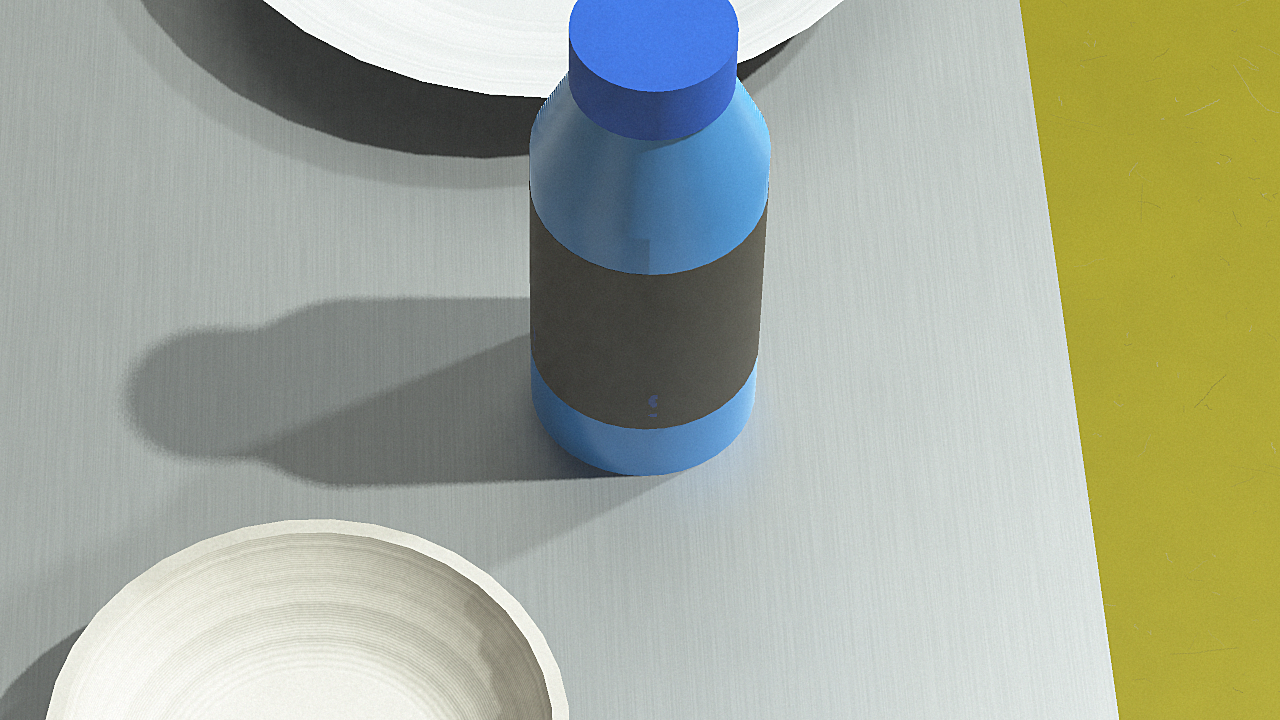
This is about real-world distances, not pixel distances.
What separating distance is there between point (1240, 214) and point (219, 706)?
0.776m

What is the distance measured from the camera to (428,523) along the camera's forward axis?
802 millimetres

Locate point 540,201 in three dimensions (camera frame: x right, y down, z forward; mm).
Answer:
(-18, -29, 765)

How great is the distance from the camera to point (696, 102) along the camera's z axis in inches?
29.04

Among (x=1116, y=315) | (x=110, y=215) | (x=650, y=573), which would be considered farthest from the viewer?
(x=1116, y=315)

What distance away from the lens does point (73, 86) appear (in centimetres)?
86.8

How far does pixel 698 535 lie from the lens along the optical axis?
2.628 feet

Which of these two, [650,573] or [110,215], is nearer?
[650,573]

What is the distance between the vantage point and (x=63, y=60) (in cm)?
87.3

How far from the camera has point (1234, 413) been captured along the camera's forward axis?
142.8 centimetres

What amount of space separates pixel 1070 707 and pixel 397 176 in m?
0.181

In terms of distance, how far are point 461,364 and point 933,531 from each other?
0.099m

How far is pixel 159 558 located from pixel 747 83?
166 mm

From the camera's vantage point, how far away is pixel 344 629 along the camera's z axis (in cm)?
77.8

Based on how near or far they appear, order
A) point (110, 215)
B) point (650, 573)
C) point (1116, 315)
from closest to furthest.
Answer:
point (650, 573) < point (110, 215) < point (1116, 315)

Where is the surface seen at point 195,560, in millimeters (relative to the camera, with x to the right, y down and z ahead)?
(-81, 37, 771)

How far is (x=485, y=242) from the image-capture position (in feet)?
2.771

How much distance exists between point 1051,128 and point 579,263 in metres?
0.760

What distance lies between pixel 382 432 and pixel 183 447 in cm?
3.8

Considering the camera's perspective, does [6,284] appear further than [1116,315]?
No

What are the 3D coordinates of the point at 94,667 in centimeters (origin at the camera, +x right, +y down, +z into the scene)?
(-9.8, 5.5, 75.9)

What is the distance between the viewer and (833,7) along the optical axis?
33.83 inches
